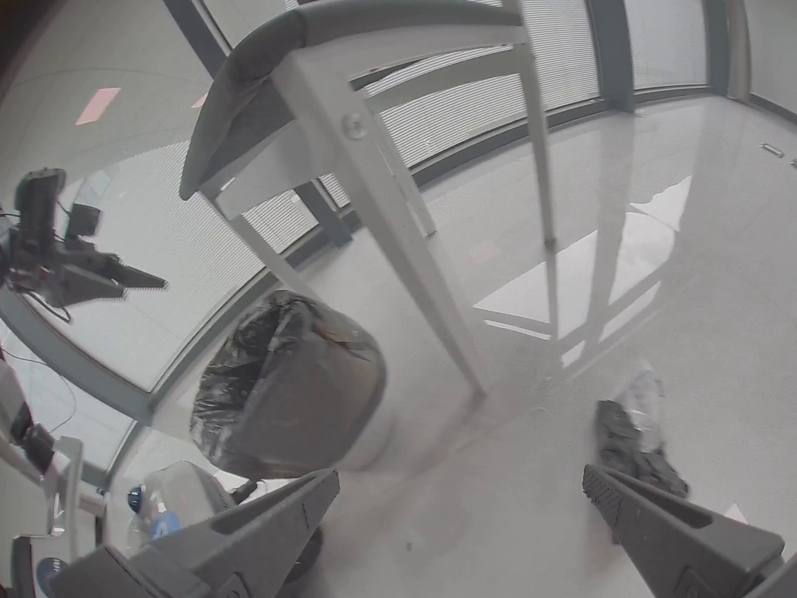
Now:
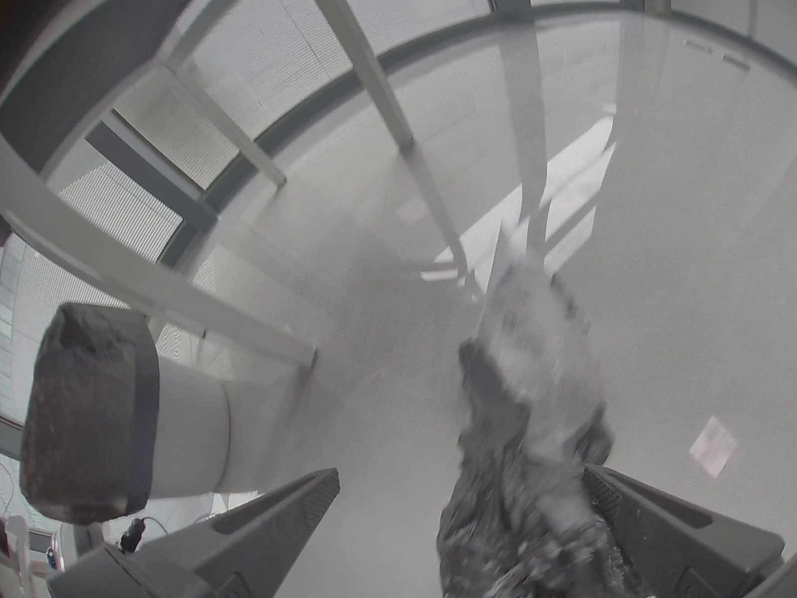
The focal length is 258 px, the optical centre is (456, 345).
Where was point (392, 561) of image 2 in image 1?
[536, 523]
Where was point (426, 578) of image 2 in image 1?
[557, 535]
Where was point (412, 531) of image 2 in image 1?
[554, 504]
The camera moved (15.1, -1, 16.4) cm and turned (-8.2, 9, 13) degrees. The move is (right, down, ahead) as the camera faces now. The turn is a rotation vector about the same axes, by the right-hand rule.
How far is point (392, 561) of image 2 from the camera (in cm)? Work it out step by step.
Match in image 1: (536, 523)
Lens distortion: too large to triangulate
Estimated depth ≈ 16.6 cm
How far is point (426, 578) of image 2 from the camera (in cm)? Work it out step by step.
Match in image 1: (557, 535)
Lens distortion: too large to triangulate
Estimated depth ≈ 15.5 cm
